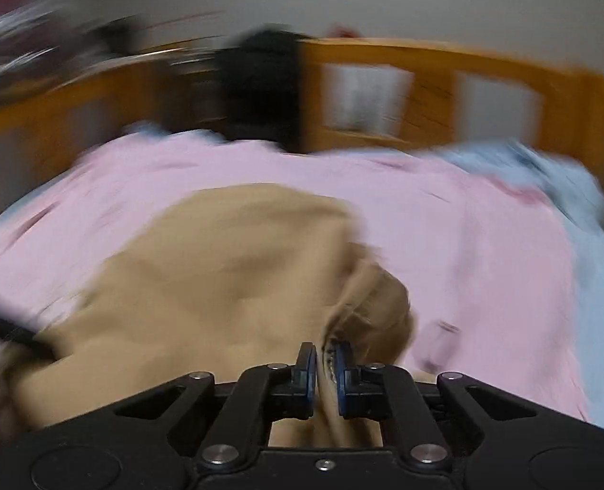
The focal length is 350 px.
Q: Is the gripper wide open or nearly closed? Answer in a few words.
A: Nearly closed, pinching tan fabric
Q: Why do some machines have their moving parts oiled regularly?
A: Oil reduces friction and wear so the parts move smoothly and last longer.
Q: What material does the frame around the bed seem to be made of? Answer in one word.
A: Wood
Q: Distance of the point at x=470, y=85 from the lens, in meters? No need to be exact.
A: The camera is 0.58 meters from the point at x=470, y=85.
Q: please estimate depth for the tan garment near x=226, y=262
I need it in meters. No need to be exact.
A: Estimated at 0.27 meters.
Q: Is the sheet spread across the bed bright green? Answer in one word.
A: No
